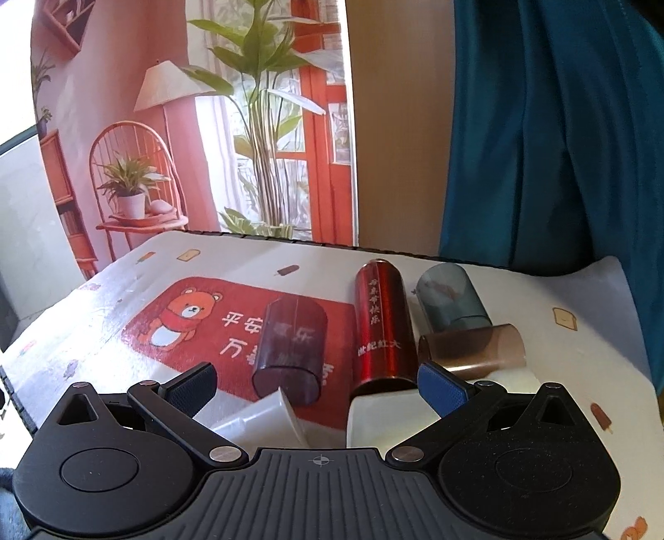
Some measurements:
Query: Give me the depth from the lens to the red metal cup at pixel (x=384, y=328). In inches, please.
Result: The depth is 11 in.
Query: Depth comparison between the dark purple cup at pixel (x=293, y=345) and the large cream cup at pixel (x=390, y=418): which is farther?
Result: Looks like the dark purple cup.
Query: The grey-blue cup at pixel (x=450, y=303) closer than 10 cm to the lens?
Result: no
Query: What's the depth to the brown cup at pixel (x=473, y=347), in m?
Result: The camera is 0.25 m from the brown cup at pixel (x=473, y=347).
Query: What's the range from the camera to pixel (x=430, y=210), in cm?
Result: Pixel (x=430, y=210) sits about 52 cm away.
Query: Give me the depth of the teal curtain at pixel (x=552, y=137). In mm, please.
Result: About 268 mm.
